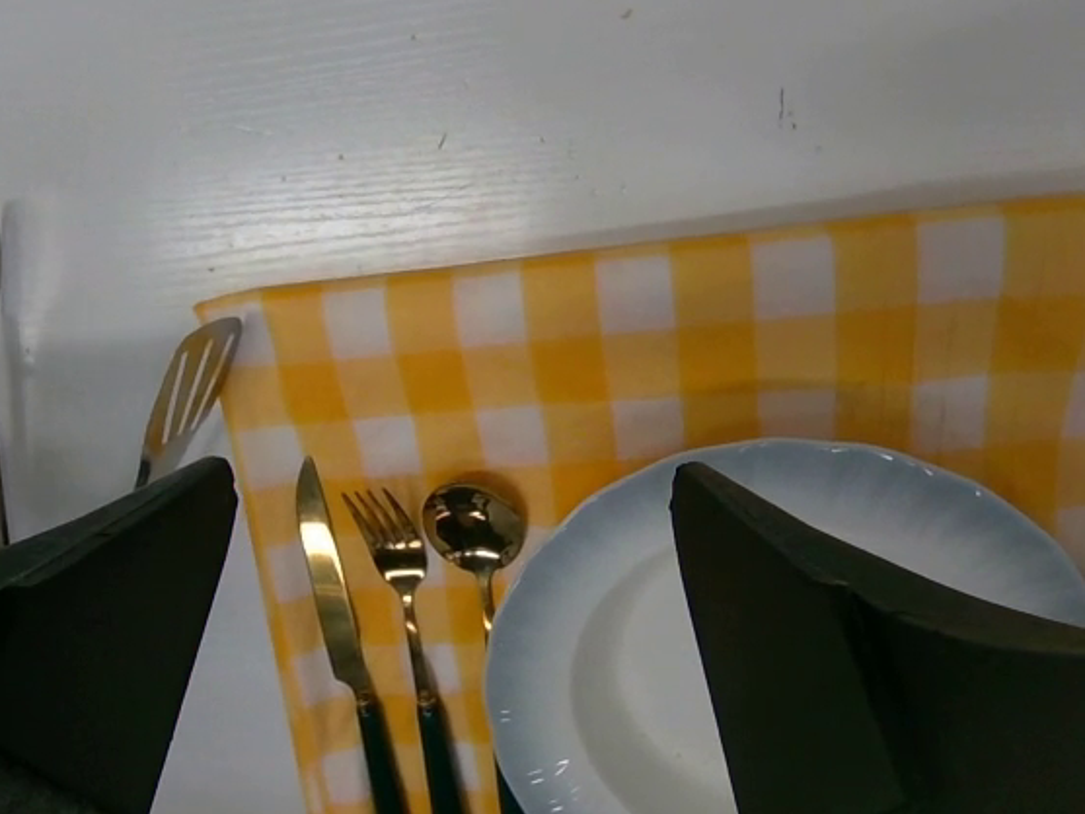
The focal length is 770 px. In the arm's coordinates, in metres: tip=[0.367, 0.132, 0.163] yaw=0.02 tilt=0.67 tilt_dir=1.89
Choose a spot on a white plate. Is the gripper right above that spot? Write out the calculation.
White plate: at (593, 686)
Where the gripper would land: (547, 351)
Error right in the picture ~ 0.020 m
Error up in the picture ~ -0.128 m
Picture right, in the arm's axes = (cos(yaw), sin(yaw)) = (cos(0.02), sin(0.02)) = (1.000, 0.020)
Picture up, in the arm's axes = (-sin(yaw), cos(yaw)) = (-0.020, 1.000)
Move = error right * picture right + error up * picture up = 0.020 * (1.000, 0.020) + (-0.128) * (-0.020, 1.000) = (0.023, -0.128) m
Target = tip + move = (0.367, 0.132) + (0.023, -0.128) = (0.390, 0.004) m
Distance to move = sqrt(0.023**2 + (-0.128)**2) = 0.130 m
Lined up (within 0.02 m)? 0.130 >= 0.02, so no
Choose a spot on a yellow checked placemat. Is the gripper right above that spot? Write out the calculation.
Yellow checked placemat: at (922, 335)
Where the gripper would land: (547, 351)
Error right in the picture ~ 0.120 m
Error up in the picture ~ 0.011 m
Picture right, in the arm's axes = (cos(yaw), sin(yaw)) = (cos(0.02), sin(0.02)) = (1.000, 0.020)
Picture up, in the arm's axes = (-sin(yaw), cos(yaw)) = (-0.020, 1.000)
Move = error right * picture right + error up * picture up = 0.120 * (1.000, 0.020) + 0.011 * (-0.020, 1.000) = (0.120, 0.013) m
Target = tip + move = (0.367, 0.132) + (0.120, 0.013) = (0.487, 0.145) m
Distance to move = sqrt(0.120**2 + 0.013**2) = 0.121 m
Lined up (within 0.02 m)? 0.121 >= 0.02, so no
